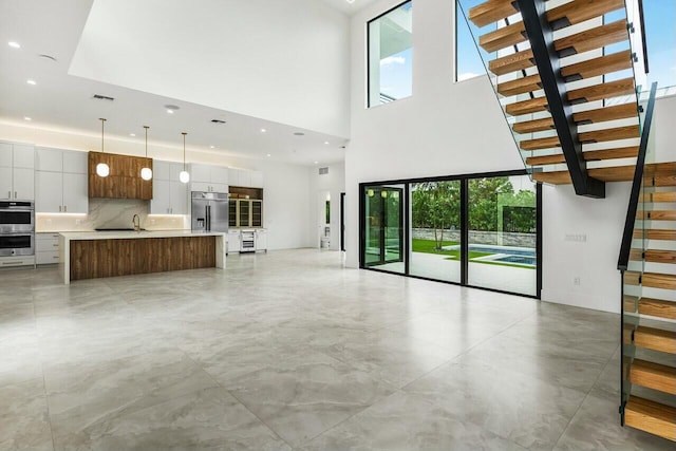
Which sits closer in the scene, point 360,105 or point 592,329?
point 592,329

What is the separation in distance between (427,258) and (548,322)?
10.0ft

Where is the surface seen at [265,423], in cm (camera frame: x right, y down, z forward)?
(-45, 123, 217)

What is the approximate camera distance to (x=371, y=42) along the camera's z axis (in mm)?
8391

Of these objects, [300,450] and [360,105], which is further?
[360,105]

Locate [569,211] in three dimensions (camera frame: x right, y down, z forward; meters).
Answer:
(3.42, -0.20, 5.13)

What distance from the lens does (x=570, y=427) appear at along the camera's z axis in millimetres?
2145

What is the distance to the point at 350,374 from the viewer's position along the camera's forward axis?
2.82 metres

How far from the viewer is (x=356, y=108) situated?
329 inches

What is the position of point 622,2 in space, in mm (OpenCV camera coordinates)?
(2250, -1761, 2748)

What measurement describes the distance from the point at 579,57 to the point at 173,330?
657 centimetres

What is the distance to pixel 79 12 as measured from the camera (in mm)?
3299

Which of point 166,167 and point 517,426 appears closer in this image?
point 517,426

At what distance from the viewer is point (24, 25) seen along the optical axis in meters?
3.62

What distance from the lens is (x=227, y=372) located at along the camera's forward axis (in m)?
2.85

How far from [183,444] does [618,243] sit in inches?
216

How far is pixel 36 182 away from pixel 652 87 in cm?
1126

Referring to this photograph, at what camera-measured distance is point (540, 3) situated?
114 inches

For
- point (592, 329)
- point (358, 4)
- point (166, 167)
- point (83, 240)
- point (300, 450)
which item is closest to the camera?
point (300, 450)

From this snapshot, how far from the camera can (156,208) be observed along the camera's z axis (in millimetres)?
9812

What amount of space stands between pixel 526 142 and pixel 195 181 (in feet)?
29.3

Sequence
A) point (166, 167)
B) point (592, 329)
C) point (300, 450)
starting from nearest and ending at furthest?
point (300, 450)
point (592, 329)
point (166, 167)

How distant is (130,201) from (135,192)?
58 cm
